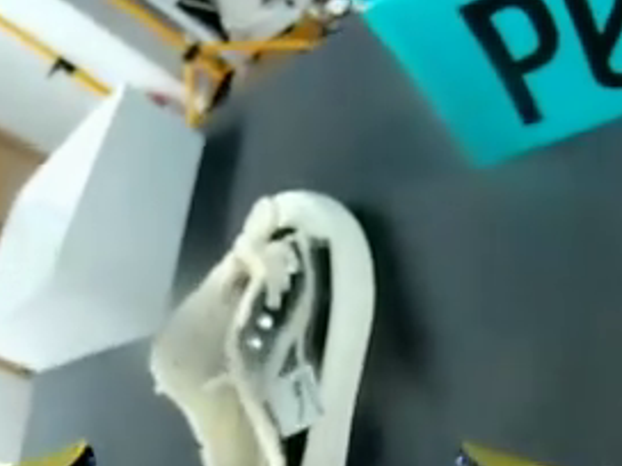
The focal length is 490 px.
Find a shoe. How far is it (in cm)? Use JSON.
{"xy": [259, 355], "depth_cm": 28.3}
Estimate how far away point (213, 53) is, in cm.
227.9
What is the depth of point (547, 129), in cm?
27.3
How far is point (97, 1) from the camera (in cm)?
190.4
